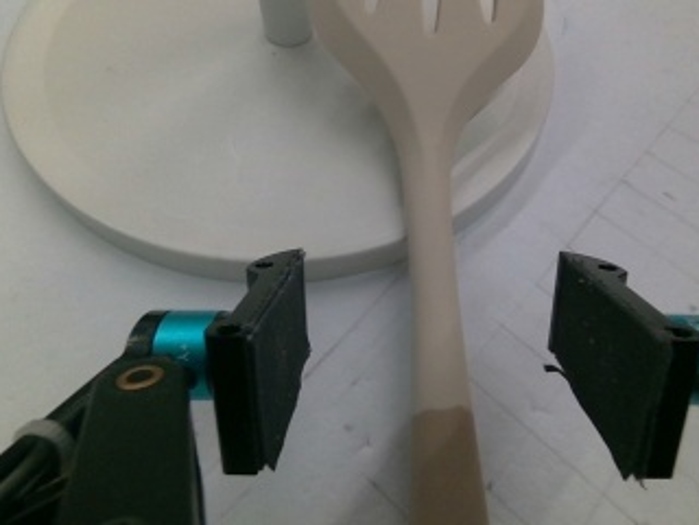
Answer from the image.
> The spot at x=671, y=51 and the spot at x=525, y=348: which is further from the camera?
The spot at x=671, y=51.
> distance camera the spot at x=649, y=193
6.5 in.
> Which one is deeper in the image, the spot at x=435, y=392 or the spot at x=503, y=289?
The spot at x=503, y=289.
